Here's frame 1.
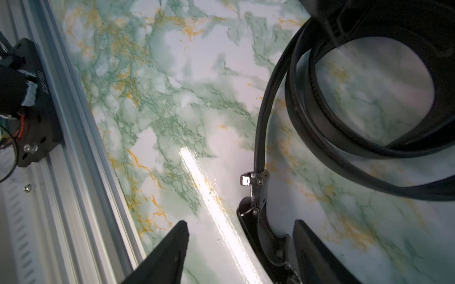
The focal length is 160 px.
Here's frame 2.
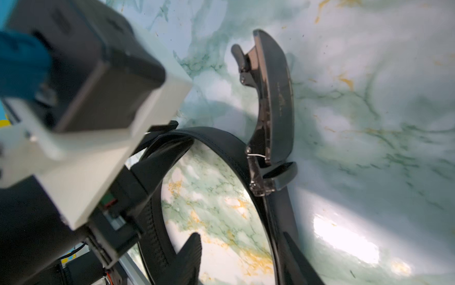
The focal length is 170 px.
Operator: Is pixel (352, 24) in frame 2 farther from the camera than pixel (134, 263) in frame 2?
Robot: no
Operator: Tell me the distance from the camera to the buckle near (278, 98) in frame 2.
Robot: about 8.9 centimeters
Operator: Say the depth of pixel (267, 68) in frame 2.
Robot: about 8.7 centimeters
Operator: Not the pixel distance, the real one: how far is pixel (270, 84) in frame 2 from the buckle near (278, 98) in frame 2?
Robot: about 0.8 centimeters
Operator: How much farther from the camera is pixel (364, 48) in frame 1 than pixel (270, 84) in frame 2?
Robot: 6.5 centimeters
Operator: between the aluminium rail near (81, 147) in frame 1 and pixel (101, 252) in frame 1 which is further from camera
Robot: the aluminium rail near (81, 147) in frame 1
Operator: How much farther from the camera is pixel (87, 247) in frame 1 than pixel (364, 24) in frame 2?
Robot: 8.3 centimeters
